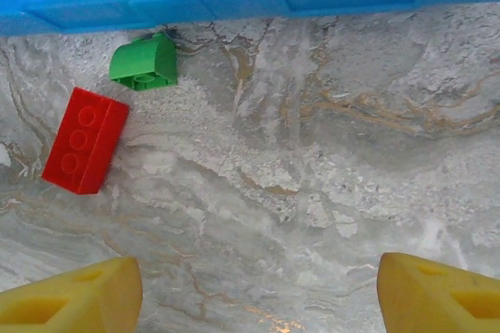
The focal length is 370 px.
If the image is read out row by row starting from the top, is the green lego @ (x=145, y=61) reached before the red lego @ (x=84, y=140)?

Yes.

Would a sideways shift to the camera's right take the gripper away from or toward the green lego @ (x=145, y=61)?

Away from.

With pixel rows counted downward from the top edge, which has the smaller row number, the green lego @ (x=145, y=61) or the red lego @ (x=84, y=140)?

The green lego.

